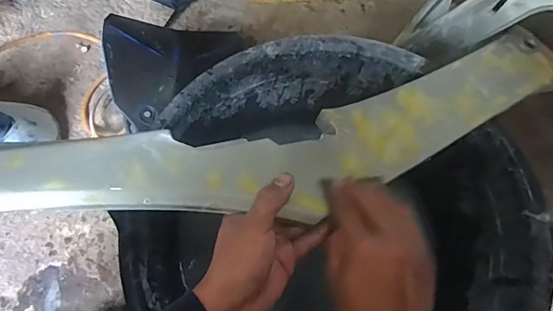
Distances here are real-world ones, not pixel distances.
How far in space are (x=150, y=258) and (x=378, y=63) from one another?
0.37m

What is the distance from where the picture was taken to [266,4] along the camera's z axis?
0.84m

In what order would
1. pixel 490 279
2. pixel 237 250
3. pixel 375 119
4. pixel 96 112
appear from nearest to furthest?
pixel 237 250, pixel 375 119, pixel 490 279, pixel 96 112

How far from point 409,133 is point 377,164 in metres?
0.06

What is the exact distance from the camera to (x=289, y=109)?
26.23 inches

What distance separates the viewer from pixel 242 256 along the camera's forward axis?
0.34 m

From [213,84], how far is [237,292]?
31.7 cm

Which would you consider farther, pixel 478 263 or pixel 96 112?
pixel 96 112

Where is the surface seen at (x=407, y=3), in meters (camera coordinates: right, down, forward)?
(0.229, -0.274, 0.866)

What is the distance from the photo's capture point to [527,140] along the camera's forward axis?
0.80 meters

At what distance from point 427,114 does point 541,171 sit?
39.1 centimetres

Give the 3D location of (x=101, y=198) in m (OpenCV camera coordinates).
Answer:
(-0.141, 0.034, 0.339)

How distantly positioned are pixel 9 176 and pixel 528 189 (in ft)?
1.68

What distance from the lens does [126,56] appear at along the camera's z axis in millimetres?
677

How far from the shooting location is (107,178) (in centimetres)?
34.4

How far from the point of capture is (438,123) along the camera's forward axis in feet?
1.64

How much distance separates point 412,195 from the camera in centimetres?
66.4

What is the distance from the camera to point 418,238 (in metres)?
0.37

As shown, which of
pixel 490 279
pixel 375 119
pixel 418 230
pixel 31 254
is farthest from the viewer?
pixel 31 254

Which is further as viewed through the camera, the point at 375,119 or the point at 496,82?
the point at 496,82

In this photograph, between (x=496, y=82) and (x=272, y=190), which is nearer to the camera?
(x=272, y=190)

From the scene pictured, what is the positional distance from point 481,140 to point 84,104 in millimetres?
595

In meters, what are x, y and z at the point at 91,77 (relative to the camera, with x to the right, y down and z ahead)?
(-0.329, -0.138, 0.751)
